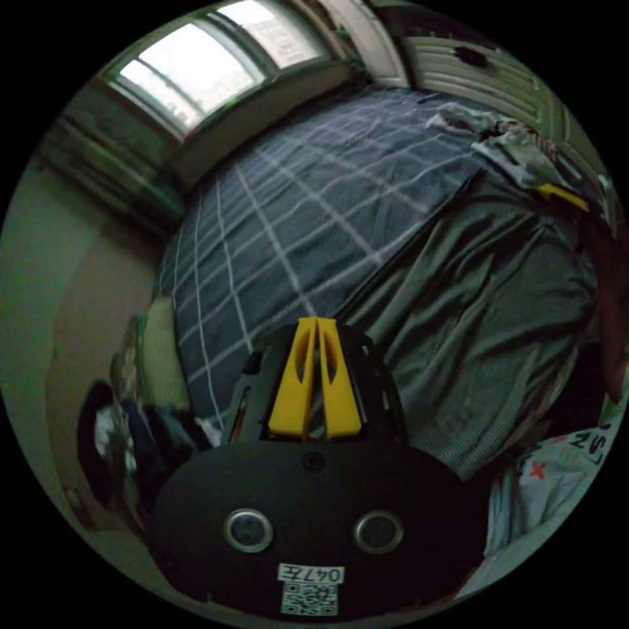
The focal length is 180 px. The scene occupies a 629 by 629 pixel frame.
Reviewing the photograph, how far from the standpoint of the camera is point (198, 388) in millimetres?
761

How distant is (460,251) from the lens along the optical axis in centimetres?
48.0

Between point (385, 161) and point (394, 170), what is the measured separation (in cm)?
11.2

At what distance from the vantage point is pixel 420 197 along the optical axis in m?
0.59

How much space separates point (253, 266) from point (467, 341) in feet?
2.82

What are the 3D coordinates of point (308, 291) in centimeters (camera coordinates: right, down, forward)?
(-2.9, -10.0, 64.7)

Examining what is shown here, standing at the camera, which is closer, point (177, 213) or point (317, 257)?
point (317, 257)

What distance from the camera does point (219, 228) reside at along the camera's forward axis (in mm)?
1058

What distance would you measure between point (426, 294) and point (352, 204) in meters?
0.50

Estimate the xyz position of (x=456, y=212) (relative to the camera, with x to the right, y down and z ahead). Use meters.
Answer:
(0.533, -0.411, 0.513)

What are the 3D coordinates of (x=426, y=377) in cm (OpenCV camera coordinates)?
(27.8, 14.6, 40.9)

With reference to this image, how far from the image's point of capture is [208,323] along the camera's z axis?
83.2 cm

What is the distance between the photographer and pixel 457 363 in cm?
39.3

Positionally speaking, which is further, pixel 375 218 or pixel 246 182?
pixel 246 182

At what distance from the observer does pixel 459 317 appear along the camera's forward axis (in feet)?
1.43

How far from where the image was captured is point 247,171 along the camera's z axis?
1226mm

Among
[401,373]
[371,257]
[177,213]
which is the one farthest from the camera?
[177,213]

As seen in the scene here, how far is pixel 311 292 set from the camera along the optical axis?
2.107 ft

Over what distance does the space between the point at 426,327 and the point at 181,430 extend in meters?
0.89

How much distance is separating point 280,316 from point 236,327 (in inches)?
8.99

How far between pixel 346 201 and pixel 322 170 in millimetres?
374

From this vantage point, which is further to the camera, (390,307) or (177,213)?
(177,213)

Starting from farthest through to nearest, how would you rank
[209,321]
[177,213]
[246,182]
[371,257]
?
[177,213]
[246,182]
[209,321]
[371,257]
